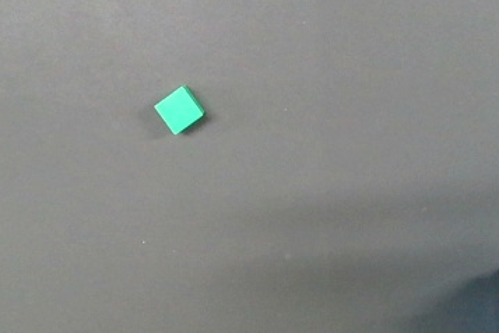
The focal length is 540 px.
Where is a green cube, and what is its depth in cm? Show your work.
Location: (181, 109)
Endpoints: (165, 121), (196, 98)
Size in the image = √((196 − 165)² + (121 − 98)²) = 39 px
True size ≈ 3.8 cm
Distance = focal length × true size ÷ size in the image = 540 × 3.8 ÷ 39 = 52.6 cm
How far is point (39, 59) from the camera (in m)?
0.563
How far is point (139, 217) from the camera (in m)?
0.592
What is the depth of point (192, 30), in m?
0.557
